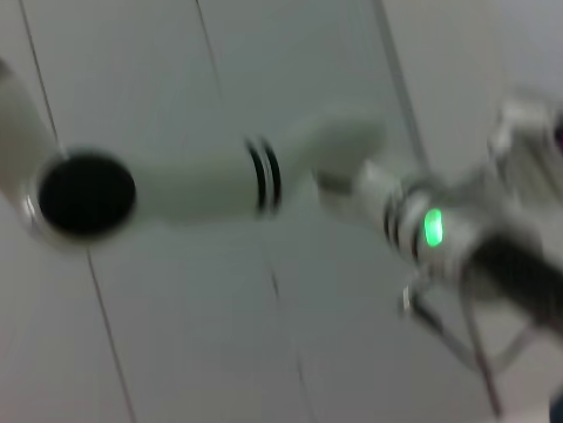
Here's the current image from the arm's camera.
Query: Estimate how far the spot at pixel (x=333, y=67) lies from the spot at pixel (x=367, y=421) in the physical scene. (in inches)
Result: 30.7 inches
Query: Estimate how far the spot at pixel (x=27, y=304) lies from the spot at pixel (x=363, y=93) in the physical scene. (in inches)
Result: 34.3 inches
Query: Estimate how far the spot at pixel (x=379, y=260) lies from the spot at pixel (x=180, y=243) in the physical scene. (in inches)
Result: 17.4 inches
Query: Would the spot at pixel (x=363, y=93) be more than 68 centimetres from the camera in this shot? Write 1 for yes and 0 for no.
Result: 1
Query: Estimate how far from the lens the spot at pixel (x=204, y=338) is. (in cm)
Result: 155.5 centimetres
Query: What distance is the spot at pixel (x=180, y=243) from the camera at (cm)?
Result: 156.5 centimetres
